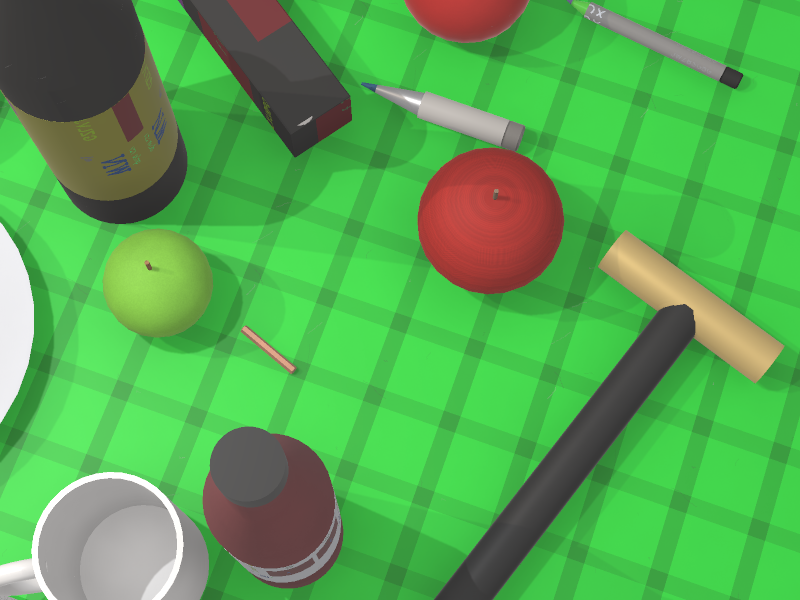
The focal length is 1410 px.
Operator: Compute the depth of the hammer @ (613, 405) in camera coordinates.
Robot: 775 mm
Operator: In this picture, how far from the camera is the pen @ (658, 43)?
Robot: 854 mm
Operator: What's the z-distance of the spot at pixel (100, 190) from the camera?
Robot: 777 mm
